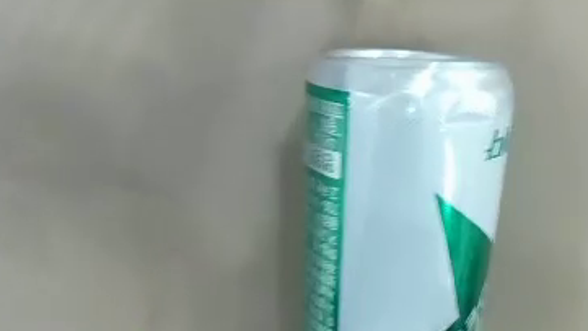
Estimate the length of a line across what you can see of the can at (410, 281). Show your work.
Real size ≈ 4.8 cm
Endpoints: (305, 277), (484, 284)
Size in the image = √((484 - 305)² + (284 - 277)²) = 179 px
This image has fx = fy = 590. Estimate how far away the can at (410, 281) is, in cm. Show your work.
Depth = focal length · real size / size in the image = 590 · 4.8 / 179 = 15.8 cm
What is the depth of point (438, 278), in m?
0.147
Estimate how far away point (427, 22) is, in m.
0.173
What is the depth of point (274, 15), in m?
0.173
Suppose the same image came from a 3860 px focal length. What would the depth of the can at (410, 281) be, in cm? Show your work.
Depth = focal length · real size / size in the image = 3860 · 4.8 / 179 = 103.5 cm
